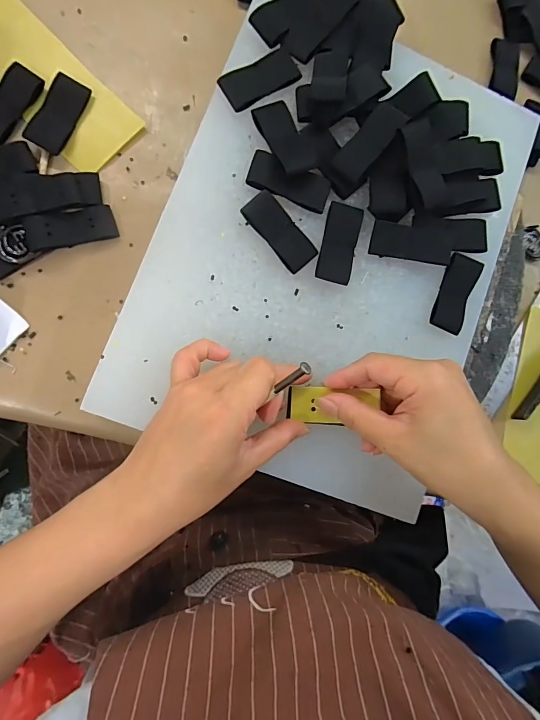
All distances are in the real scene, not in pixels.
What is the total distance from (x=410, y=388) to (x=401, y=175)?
16.3cm

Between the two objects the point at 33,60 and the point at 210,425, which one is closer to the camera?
the point at 210,425

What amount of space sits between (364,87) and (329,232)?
109 mm

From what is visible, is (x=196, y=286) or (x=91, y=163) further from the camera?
(x=91, y=163)

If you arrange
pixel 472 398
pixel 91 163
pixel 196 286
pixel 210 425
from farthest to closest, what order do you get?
pixel 91 163
pixel 196 286
pixel 472 398
pixel 210 425

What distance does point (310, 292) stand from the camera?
11.26 inches

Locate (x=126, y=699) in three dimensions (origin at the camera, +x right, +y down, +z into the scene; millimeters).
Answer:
(-69, 164, 184)

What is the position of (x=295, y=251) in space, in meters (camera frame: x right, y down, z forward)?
(0.018, -0.080, 0.281)

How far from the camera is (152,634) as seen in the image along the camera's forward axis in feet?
0.720

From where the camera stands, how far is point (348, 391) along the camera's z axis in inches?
10.70

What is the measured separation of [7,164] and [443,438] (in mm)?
361

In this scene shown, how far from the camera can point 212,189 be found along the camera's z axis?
0.279 metres

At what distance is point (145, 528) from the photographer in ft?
0.713

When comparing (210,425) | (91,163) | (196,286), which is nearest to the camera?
(210,425)

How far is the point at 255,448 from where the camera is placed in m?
0.241

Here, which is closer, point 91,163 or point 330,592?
point 330,592

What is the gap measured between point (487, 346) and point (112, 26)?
0.415m

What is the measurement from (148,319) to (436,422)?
0.196 m

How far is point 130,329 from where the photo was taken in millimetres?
264

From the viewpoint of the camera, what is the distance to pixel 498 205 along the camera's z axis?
1.024ft

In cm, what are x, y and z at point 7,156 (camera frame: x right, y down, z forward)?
(-20.0, -15.5, 29.0)

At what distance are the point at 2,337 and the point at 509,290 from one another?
0.413 m

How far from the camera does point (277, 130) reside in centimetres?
28.1
